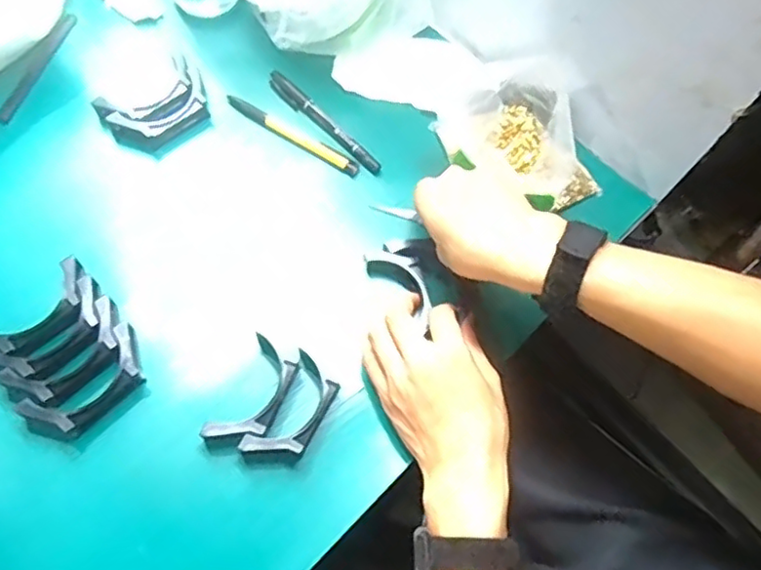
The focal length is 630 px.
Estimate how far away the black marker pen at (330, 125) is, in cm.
56.7
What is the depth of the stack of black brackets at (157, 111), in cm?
55.8
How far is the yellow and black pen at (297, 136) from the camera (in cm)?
56.3
